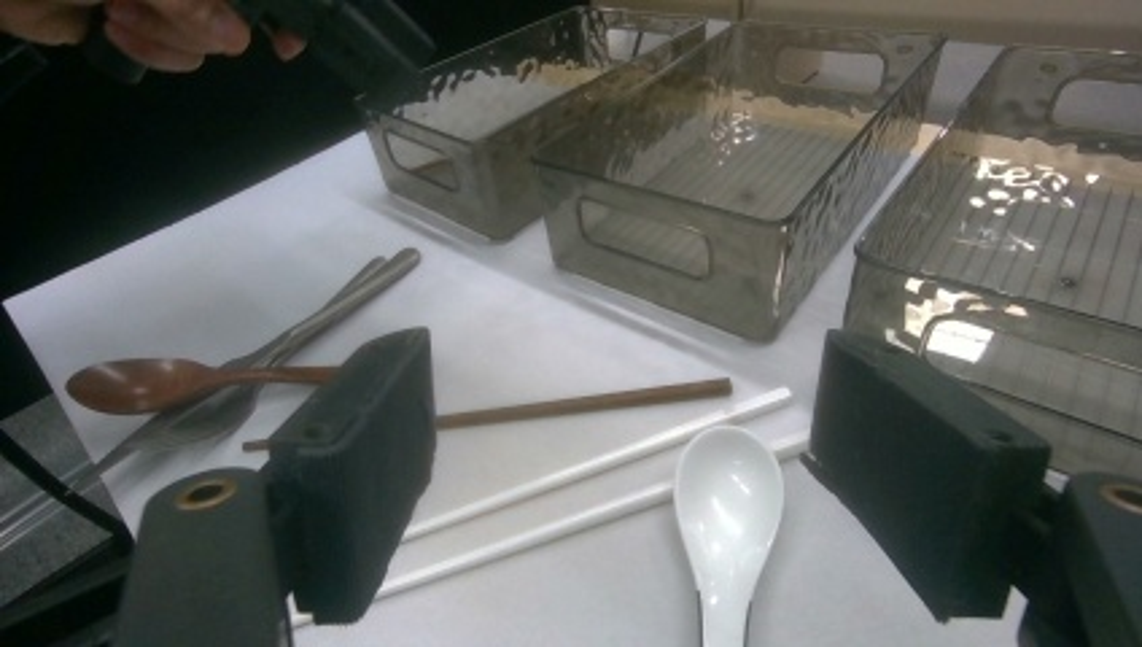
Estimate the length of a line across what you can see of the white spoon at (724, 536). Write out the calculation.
Physical size ≈ 3.4 cm
Endpoints: (682, 536), (774, 536)
Size in pixels = 774 - 682 = 92 px
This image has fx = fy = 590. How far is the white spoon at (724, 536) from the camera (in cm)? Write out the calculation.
Depth = focal length × physical size / size in pixels = 590 × 3.4 / 92 = 21.8 cm
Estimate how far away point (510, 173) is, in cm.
38.8
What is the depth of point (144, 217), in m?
0.757
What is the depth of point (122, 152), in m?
0.717
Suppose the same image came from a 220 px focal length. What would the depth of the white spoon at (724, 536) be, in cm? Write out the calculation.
Depth = focal length × physical size / size in pixels = 220 × 3.4 / 92 = 8.1 cm
